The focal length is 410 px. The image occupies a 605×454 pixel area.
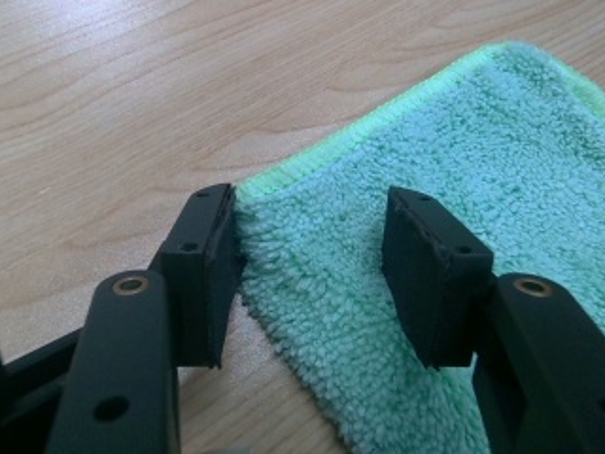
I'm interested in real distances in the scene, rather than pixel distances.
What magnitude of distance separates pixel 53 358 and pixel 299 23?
132 mm

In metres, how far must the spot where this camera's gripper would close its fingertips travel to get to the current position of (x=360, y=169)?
0.021

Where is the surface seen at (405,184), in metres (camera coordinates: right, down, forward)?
(0.028, -0.011, 0.112)

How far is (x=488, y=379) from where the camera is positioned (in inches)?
2.72

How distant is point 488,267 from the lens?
0.234 feet

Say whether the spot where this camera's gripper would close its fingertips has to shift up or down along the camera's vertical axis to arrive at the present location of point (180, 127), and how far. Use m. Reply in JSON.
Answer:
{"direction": "up", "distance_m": 0.032}

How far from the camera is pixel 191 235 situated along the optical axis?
7.7cm

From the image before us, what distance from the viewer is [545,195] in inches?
4.64

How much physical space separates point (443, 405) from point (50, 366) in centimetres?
7.7

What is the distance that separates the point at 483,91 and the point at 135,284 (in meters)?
0.121

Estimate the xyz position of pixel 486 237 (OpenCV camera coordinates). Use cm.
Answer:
(4.8, 0.3, 10.8)

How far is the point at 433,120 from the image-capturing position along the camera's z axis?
125 millimetres

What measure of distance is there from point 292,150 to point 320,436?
0.078 meters

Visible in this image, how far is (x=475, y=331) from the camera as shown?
0.074 m

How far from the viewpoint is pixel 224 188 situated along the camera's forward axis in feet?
0.318

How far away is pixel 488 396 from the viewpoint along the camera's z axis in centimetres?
6.9

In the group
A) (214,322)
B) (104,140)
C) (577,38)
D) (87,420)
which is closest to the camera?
(87,420)

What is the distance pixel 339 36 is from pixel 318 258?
89 mm

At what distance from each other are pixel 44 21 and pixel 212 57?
5.8cm

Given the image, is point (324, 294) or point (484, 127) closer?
point (324, 294)

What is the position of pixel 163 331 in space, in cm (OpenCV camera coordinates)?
(-2.0, 1.5, 5.9)

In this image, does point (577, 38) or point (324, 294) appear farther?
point (577, 38)

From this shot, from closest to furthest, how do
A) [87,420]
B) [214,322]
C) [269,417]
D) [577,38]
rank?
[87,420] < [214,322] < [269,417] < [577,38]

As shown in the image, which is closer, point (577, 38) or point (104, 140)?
point (104, 140)

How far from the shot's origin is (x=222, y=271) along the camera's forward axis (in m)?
0.082

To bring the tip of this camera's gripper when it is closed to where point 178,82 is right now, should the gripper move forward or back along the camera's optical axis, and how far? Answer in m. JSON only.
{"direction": "forward", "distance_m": 0.018}

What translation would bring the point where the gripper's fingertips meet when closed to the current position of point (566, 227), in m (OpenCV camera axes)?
(0.066, -0.002, 0.001)
